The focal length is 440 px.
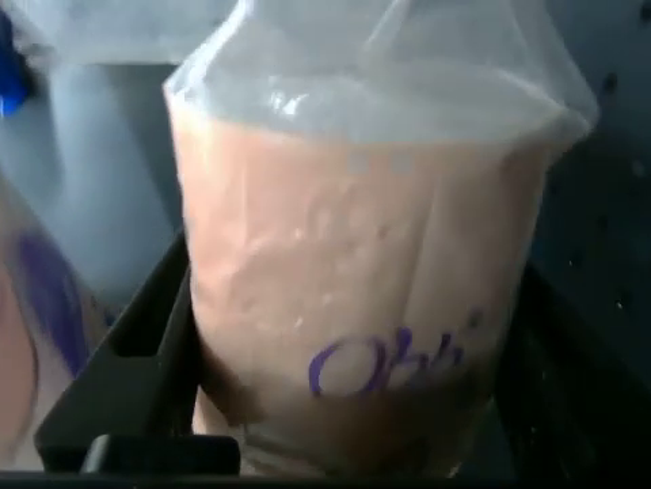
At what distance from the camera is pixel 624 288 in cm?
19.3

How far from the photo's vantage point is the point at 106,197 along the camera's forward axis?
355mm

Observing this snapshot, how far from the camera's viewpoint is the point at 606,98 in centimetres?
18.2

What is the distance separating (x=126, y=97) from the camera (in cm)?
43.8

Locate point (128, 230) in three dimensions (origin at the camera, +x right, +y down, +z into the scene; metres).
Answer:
(-0.149, -0.011, 0.334)

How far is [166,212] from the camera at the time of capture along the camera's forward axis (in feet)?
1.12

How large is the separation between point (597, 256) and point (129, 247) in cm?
28.9

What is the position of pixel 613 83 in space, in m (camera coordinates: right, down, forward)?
(0.111, -0.062, 0.178)

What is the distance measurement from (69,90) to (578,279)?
48.2cm

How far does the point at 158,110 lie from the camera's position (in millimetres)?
420

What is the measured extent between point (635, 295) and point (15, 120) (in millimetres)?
512

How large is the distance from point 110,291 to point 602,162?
290 millimetres

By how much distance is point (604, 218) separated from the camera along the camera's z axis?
0.19 m

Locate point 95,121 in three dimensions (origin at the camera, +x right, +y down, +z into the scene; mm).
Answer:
(-218, -117, 417)

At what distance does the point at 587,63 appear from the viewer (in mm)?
184

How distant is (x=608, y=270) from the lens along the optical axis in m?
0.20
